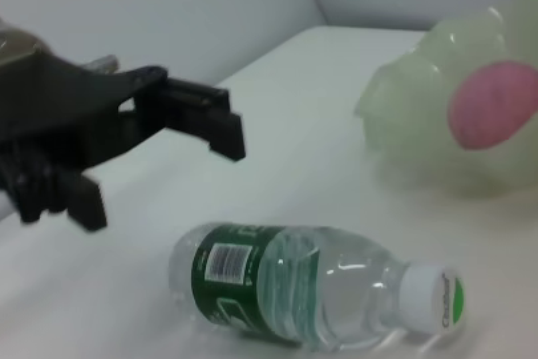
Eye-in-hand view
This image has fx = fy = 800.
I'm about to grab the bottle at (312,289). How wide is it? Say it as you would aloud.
Six centimetres
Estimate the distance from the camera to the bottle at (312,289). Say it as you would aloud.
Forty centimetres
